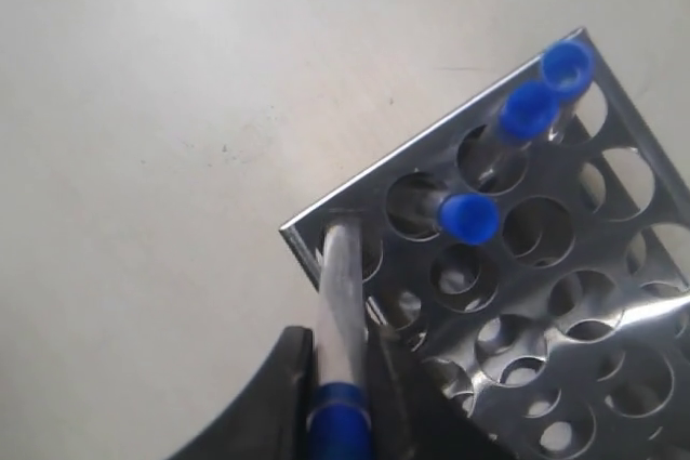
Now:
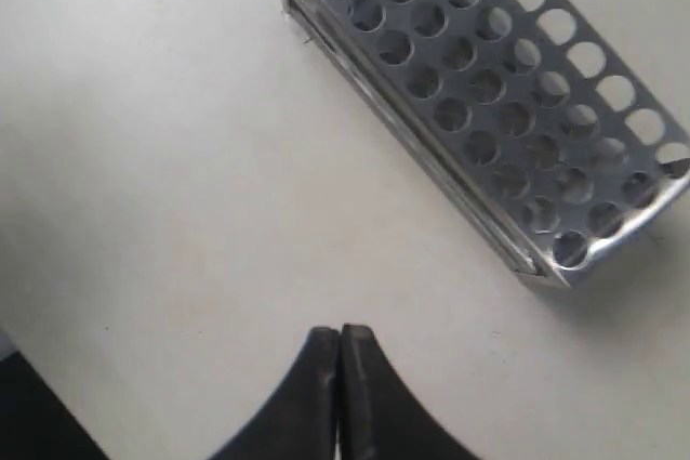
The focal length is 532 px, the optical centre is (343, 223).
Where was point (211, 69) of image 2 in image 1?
[203, 304]
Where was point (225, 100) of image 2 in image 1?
[217, 353]
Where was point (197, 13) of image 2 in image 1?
[194, 215]
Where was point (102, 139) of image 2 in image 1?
[38, 383]
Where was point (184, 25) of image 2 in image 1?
[173, 231]
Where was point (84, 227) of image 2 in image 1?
out of view
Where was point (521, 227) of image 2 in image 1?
out of view
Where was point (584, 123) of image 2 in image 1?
out of view
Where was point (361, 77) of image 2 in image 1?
hidden
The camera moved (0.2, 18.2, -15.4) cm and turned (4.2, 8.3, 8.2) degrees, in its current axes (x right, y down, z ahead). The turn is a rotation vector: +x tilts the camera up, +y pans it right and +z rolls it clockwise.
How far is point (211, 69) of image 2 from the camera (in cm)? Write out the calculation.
Match in image 1: (203, 304)
Lens distortion: small
Without the rotation = (203, 304) rotated by (-4.2, -8.3, -8.2) degrees = (131, 376)
Disparity in y = 376 − 69 = 307 px
Pixels from centre = 376 − 223 = 153 px
Depth = (focal length × move down − pixels from centre × move ahead) / disparity = (532 × 18.2 − 153 × (-15.4)) / 307 = (9682.4 − (-2356.2)) / 307 = 12038.6 / 307 = 39.2 cm
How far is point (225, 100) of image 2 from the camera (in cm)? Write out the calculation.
Match in image 1: (217, 353)
Lens distortion: small
Without the rotation = (217, 353) rotated by (-4.2, -8.3, -8.2) degrees = (153, 426)
Disparity in y = 426 − 100 = 326 px
Pixels from centre = 426 − 223 = 203 px
Depth = (focal length × move down − pixels from centre × move ahead) / disparity = (532 × 18.2 − 203 × (-15.4)) / 326 = (9682.4 − (-3126.2)) / 326 = 12808.6 / 326 = 39.3 cm
